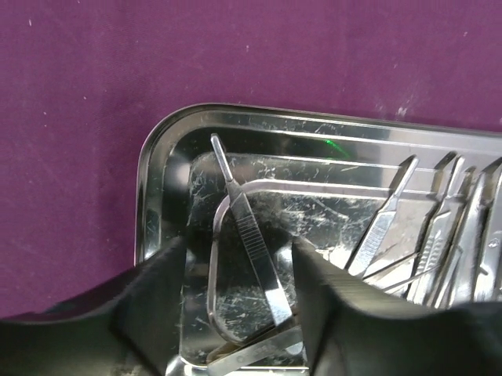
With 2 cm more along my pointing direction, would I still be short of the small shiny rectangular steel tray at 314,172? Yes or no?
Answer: yes
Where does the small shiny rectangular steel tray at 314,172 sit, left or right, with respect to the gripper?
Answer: Right, I think.
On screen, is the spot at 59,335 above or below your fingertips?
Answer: In the photo, the spot at 59,335 is below the fingertips.
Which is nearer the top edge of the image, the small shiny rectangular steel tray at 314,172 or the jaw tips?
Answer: The small shiny rectangular steel tray at 314,172 is nearer the top of the image than the jaw tips.
